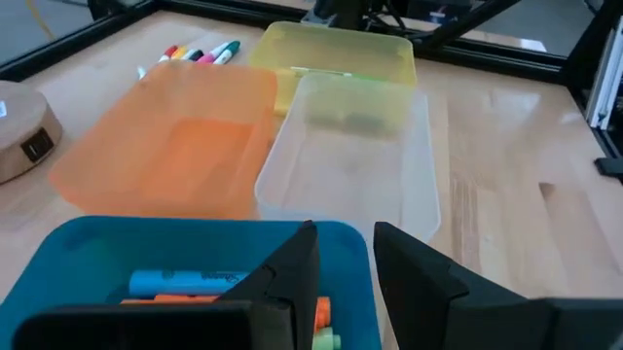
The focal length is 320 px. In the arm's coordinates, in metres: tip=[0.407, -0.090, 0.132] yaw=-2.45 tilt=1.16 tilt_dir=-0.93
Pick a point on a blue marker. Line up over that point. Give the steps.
Blue marker: at (152, 282)
Where the gripper would land: below the image
Gap right in the image ≈ -0.103 m
Gap up in the image ≈ 0.034 m
Image right, in the arm's axes = (cos(yaw), sin(yaw)) = (cos(-2.45), sin(-2.45)) = (-0.770, -0.638)
Image up, in the arm's axes = (-sin(yaw), cos(yaw)) = (0.638, -0.770)
Move = gap right * image right + gap up * image up = -0.103 * (-0.770, -0.638) + 0.034 * (0.638, -0.770) = (0.101, 0.040) m
Goal = tip + move = (0.407, -0.090) + (0.101, 0.040) = (0.508, -0.050) m
Length of the move = sqrt(0.101^2 + 0.040^2) = 0.109 m
Lined up to begin with (within 0.02 m)? 0.109 >= 0.02, so no
